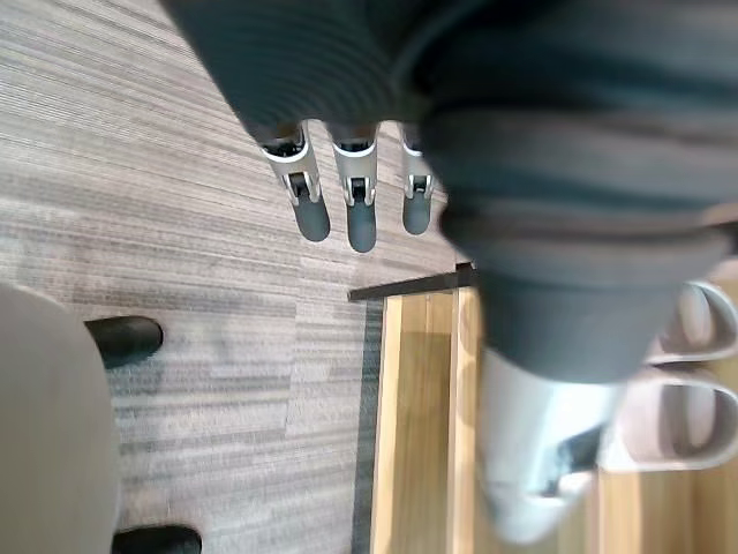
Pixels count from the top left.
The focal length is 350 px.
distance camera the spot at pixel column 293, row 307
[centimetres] Roughly 58.5 centimetres from the viewpoint.
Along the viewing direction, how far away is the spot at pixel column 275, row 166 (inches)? Maybe 4.7 inches.
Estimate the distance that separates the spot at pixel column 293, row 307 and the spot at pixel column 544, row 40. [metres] Roughly 0.568 metres.
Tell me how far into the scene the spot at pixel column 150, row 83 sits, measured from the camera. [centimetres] About 49.8 centimetres.
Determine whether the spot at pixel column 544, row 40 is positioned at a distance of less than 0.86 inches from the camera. no
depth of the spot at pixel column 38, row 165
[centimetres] The depth is 42.6 centimetres.
